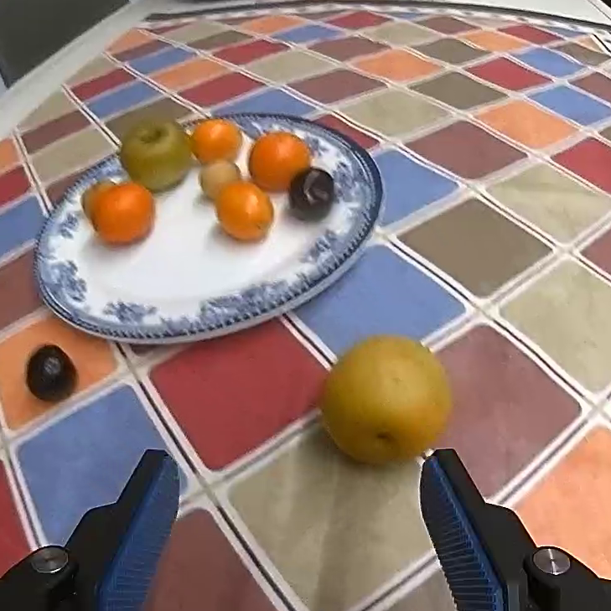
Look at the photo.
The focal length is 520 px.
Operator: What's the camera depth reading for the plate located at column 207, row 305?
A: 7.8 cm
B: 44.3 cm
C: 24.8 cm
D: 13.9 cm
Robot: C: 24.8 cm
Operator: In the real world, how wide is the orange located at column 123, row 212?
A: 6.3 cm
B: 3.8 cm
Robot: B: 3.8 cm
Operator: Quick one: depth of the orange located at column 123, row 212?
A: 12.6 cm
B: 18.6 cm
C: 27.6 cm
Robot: C: 27.6 cm
